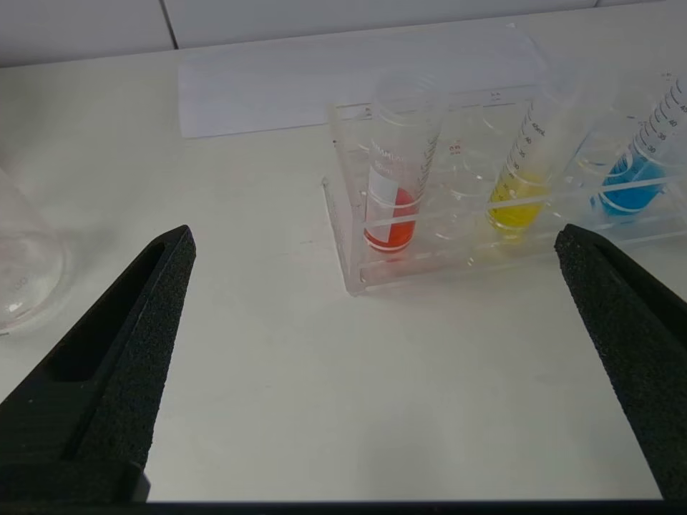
* **the point at (238, 483) depth estimate (inches):** 8.8
* **real distance the point at (238, 483) to the point at (177, 127) (inches):** 10.0
* **the point at (409, 173) camera depth (inches):** 8.0
* **sensor-to-point at (680, 289) distance (inches):** 11.2
* **relative depth the point at (441, 319) wrt the point at (651, 335) (inches):** 7.4
* **deeper object, the point at (532, 313) vs the point at (177, 127):** point at (177, 127)
* **line length the point at (441, 319) to the point at (680, 289) (inches):** 6.0
* **measured distance the point at (651, 335) to the point at (532, 313) (inches):** 7.9
